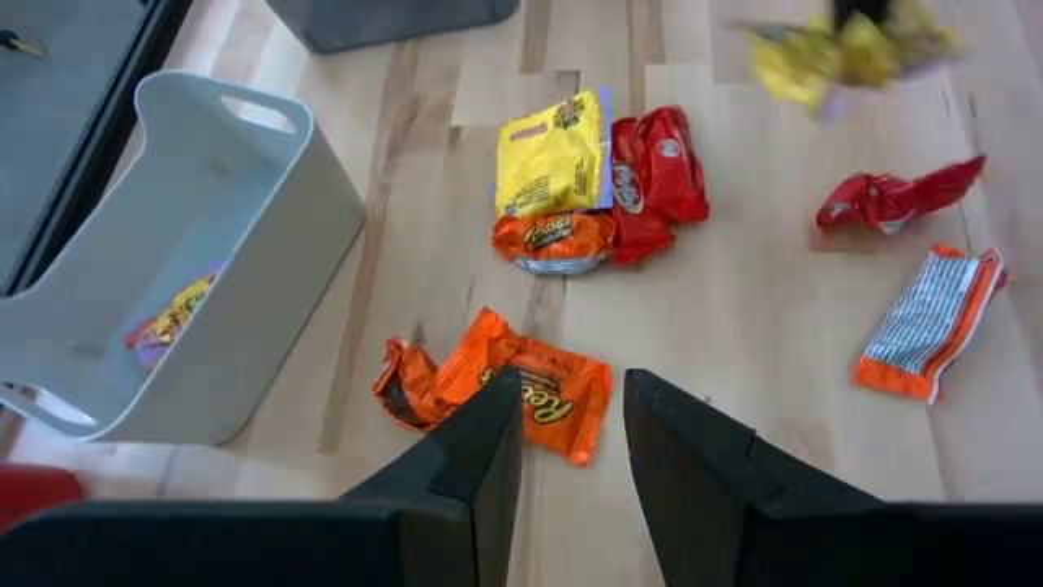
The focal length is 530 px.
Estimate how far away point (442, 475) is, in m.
0.063
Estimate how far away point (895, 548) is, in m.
0.038
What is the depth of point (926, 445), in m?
0.239
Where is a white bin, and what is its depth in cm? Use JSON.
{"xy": [233, 196], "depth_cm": 37.1}
